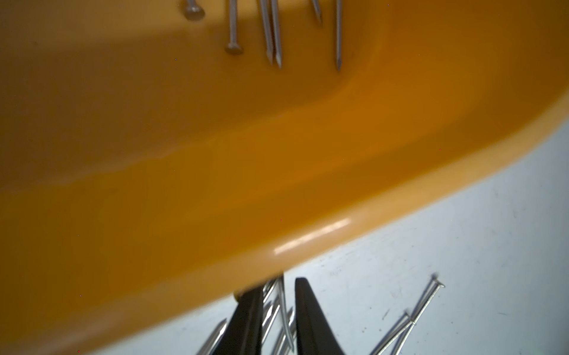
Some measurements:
Ignoring left-right and up-down, how far ahead of the fingers along the approach axis is the nail located at (234, 48), in centimeters? Just the number. -> 2.4
Tell me if the nail located at (234, 48) is further right than the fingers. -> Nope
